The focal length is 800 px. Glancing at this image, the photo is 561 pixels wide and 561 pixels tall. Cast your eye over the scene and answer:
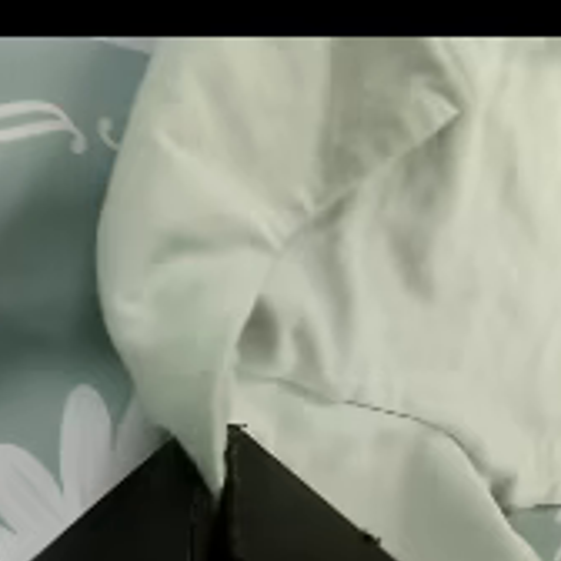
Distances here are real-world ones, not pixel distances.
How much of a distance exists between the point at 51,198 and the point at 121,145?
0.063 feet

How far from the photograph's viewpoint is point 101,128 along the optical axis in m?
0.17

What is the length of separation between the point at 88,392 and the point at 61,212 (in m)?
0.04

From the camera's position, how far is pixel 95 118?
165mm

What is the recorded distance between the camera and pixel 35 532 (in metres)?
0.18

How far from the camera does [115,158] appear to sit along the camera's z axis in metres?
0.17

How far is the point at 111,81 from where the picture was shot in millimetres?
166

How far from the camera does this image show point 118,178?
6.67 inches

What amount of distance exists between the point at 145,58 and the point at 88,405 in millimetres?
78

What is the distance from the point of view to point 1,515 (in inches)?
6.85

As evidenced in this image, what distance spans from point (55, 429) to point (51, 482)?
1.4 cm

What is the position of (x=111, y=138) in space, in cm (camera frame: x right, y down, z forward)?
(-3.5, -3.0, 16.9)

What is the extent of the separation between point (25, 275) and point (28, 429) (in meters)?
0.04

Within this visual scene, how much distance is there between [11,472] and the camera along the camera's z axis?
0.17 m

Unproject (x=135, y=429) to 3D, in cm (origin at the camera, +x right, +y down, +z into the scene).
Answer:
(-3.6, 3.7, 19.4)

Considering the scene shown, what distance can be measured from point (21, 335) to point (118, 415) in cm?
3.5

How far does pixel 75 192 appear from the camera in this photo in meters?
0.17

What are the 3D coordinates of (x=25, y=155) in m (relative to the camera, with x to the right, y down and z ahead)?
(-0.050, -0.025, 0.157)
